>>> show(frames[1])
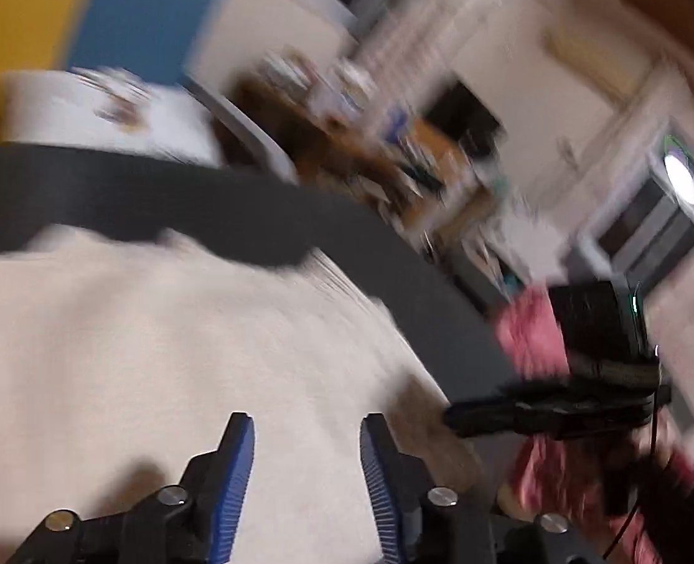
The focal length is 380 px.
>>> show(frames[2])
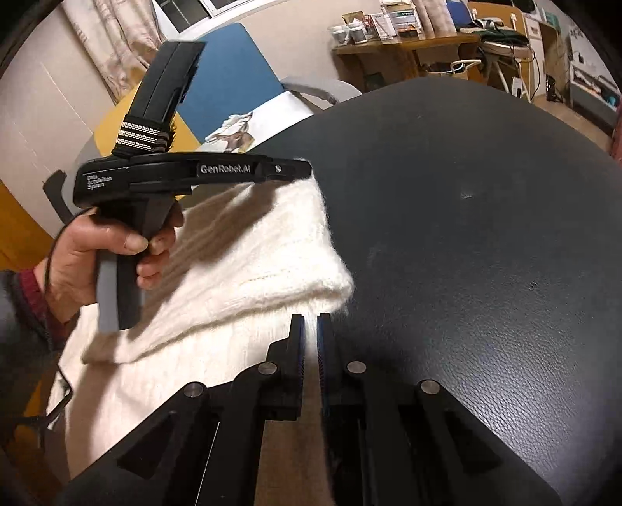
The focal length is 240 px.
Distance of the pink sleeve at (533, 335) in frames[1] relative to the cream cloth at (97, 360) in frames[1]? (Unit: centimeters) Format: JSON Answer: {"result_cm": 111.2}
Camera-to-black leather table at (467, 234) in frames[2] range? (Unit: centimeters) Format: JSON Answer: {"result_cm": 13.2}
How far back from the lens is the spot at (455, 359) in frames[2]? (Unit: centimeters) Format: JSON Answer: {"result_cm": 9.4}
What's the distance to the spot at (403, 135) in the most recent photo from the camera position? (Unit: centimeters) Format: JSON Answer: {"result_cm": 22.0}
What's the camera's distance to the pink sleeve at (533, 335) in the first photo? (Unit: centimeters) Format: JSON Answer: {"result_cm": 103.6}
